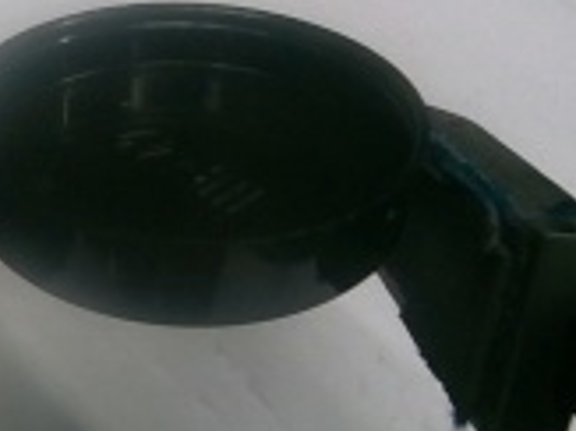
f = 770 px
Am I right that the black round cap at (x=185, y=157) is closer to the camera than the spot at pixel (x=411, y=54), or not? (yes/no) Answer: Yes.
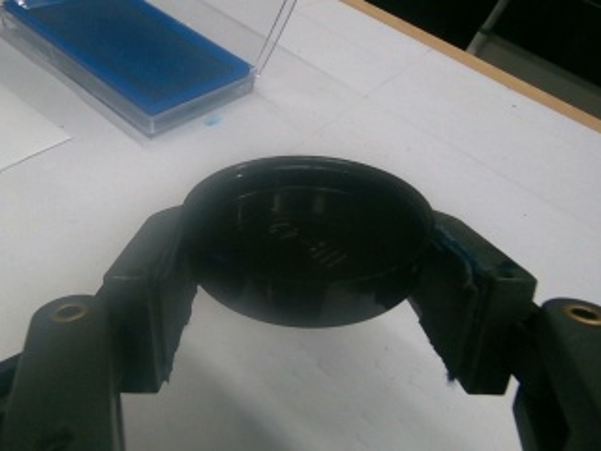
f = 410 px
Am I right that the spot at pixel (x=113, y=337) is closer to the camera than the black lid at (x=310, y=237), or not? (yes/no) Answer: Yes.
